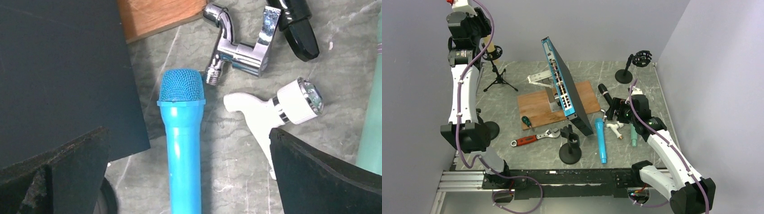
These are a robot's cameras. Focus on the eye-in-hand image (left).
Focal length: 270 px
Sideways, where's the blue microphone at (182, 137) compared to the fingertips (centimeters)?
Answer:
1.1 centimeters to the left.
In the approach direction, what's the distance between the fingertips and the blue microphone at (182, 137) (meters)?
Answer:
About 0.063 meters.
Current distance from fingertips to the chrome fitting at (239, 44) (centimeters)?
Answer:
About 14.0 centimeters.
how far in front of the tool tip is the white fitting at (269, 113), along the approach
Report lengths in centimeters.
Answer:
About 7.1 centimeters.
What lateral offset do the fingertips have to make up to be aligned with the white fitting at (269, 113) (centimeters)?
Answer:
7.1 centimeters to the right.
